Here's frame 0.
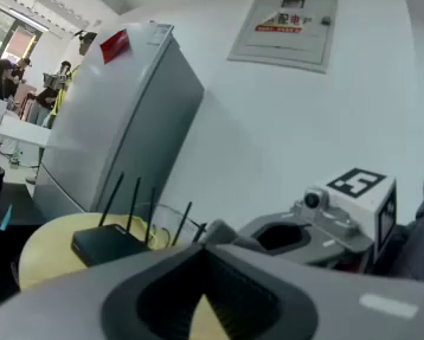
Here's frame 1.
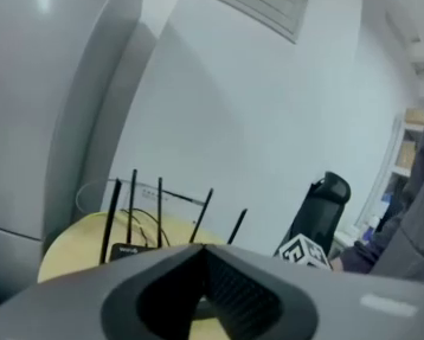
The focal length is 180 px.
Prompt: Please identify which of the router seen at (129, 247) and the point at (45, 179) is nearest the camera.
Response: The point at (45, 179).

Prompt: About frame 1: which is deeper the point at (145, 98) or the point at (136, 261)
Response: The point at (145, 98).

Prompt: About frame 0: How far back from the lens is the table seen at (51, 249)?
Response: 0.316m.

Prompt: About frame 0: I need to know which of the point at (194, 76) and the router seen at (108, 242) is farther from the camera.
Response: The point at (194, 76).

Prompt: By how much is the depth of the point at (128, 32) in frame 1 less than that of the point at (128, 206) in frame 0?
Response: 0.296m.

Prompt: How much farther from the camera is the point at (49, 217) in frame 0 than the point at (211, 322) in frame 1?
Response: 0.334m.

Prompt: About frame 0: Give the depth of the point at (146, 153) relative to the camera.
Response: 0.806m.

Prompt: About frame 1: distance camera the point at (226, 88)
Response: 0.616m.

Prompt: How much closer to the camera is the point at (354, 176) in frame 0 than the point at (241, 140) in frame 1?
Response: 0.506m.

